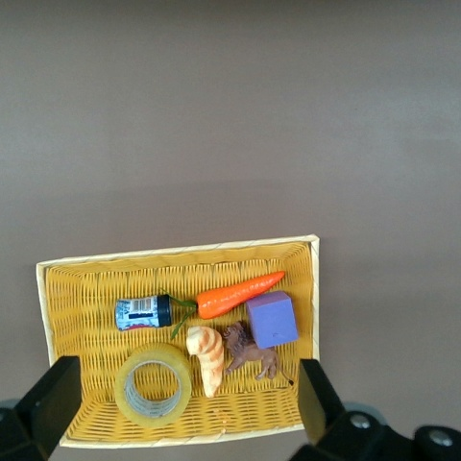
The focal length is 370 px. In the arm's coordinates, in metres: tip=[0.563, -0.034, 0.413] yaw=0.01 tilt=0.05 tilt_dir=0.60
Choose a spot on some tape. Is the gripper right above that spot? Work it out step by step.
Tape: pixel (148, 413)
Spot straight below the gripper: (195, 253)
Error right in the picture ≈ -0.074 m
Error up in the picture ≈ -0.237 m
Picture right, in the arm's axes = (cos(yaw), sin(yaw)) = (cos(0.01), sin(0.01)) = (1.000, 0.010)
Picture up, in the arm's axes = (-sin(yaw), cos(yaw)) = (-0.010, 1.000)
Move = error right × picture right + error up × picture up = -0.074 × (1.000, 0.010) + (-0.237) × (-0.010, 1.000) = (-0.072, -0.238) m
Goal = tip + move = (0.563, -0.034) + (-0.072, -0.238) = (0.491, -0.272) m
Distance to move = √((-0.072)² + (-0.238)²) = 0.249 m
Lined up (within 0.02 m)? 0.249 ≥ 0.02, so no
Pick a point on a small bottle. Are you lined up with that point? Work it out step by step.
Small bottle: pixel (143, 312)
Spot straight below the gripper: (195, 253)
Error right in the picture ≈ -0.076 m
Error up in the picture ≈ -0.085 m
Picture right, in the arm's axes = (cos(yaw), sin(yaw)) = (cos(0.01), sin(0.01)) = (1.000, 0.010)
Picture up, in the arm's axes = (-sin(yaw), cos(yaw)) = (-0.010, 1.000)
Move = error right × picture right + error up × picture up = -0.076 × (1.000, 0.010) + (-0.085) × (-0.010, 1.000) = (-0.075, -0.086) m
Goal = tip + move = (0.563, -0.034) + (-0.075, -0.086) = (0.488, -0.120) m
Distance to move = √((-0.075)² + (-0.086)²) = 0.114 m
Lined up (within 0.02 m)? 0.114 ≥ 0.02, so no
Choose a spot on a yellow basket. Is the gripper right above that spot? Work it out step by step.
Yellow basket: pixel (79, 288)
Spot straight below the gripper: (195, 253)
Error right in the picture ≈ -0.178 m
Error up in the picture ≈ -0.058 m
Picture right, in the arm's axes = (cos(yaw), sin(yaw)) = (cos(0.01), sin(0.01)) = (1.000, 0.010)
Picture up, in the arm's axes = (-sin(yaw), cos(yaw)) = (-0.010, 1.000)
Move = error right × picture right + error up × picture up = -0.178 × (1.000, 0.010) + (-0.058) × (-0.010, 1.000) = (-0.177, -0.060) m
Goal = tip + move = (0.563, -0.034) + (-0.177, -0.060) = (0.386, -0.094) m
Distance to move = √((-0.177)² + (-0.060)²) = 0.187 m
Lined up (within 0.02 m)? 0.187 ≥ 0.02, so no
